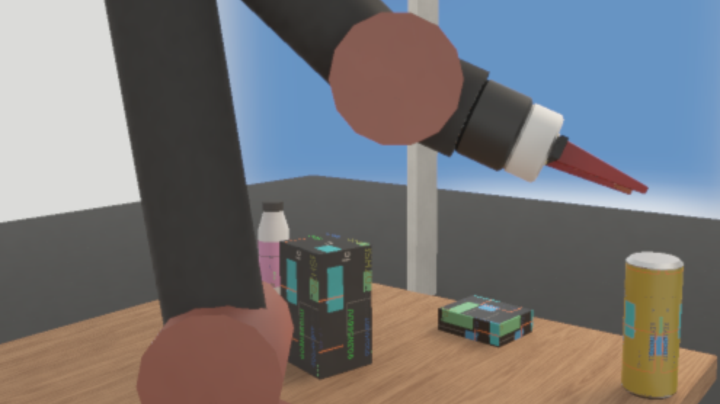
how far apart the box seen at (485, 320) and the point at (675, 345)
(Unit: inches) Round it.
Answer: 9 inches
Tell me the distance between the point at (652, 355) and the point at (320, 16). (Unit: inches) Round it.
Answer: 17 inches
Report the depth value at the bottle seen at (271, 239). (Unit: inches) Round it.
Answer: 40 inches
How far away from the viewer does the box seen at (485, 320) sit (inches)? Round it.
Answer: 33 inches
i need the depth for the can seen at (652, 324)
(Unit: inches) Round it.
Answer: 27 inches
Which one is closer to the lens, the point at (320, 16) or the point at (652, 355), in this image?
Answer: The point at (320, 16)
